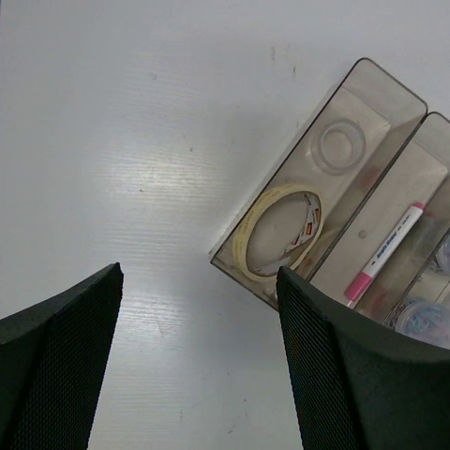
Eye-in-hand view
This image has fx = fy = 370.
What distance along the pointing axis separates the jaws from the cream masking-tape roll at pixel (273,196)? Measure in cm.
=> around 15.6 cm
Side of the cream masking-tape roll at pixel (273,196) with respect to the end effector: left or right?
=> right
